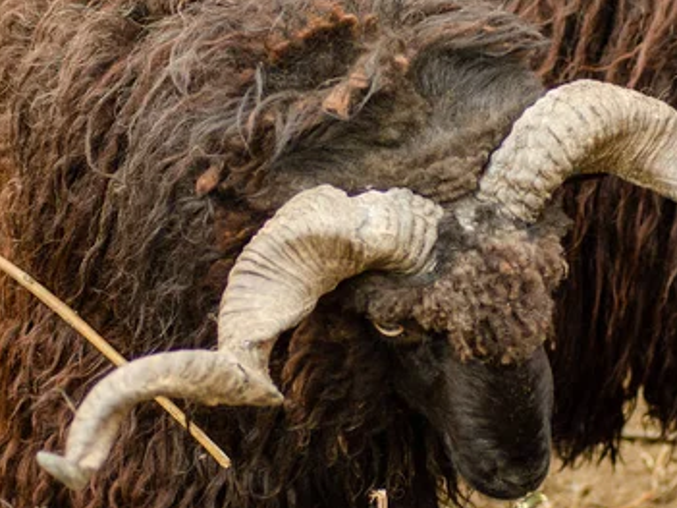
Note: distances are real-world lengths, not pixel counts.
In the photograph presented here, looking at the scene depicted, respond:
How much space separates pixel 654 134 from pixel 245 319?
1.49 metres

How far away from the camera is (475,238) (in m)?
8.12

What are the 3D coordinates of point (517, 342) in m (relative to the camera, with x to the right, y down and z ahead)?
(0.41, 0.20, 8.09)

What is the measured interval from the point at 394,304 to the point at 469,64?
2.32ft

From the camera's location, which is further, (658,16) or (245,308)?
(658,16)

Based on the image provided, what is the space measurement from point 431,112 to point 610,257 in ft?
7.72

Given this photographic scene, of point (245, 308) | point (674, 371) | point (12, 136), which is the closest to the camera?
point (245, 308)

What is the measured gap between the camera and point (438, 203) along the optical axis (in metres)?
8.20

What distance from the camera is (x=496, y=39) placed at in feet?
28.1

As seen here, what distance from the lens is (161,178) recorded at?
8.44 metres

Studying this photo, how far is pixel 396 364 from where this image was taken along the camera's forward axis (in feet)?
28.6

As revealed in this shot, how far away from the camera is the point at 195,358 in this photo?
22.7 feet

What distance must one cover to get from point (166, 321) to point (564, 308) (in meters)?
2.14

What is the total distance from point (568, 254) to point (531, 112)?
2.14m

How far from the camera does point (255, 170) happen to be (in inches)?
325

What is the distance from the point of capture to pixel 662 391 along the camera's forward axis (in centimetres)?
1119

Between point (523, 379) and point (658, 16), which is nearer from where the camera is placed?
point (523, 379)

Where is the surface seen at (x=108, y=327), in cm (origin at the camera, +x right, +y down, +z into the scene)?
(-59, 19, 907)

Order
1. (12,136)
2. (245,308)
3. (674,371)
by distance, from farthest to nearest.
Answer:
(674,371) → (12,136) → (245,308)

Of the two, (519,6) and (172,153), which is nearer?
(172,153)

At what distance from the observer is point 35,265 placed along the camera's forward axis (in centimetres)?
911

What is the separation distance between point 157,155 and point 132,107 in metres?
0.25

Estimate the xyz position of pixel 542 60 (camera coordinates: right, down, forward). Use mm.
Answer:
(592, -558, 10242)
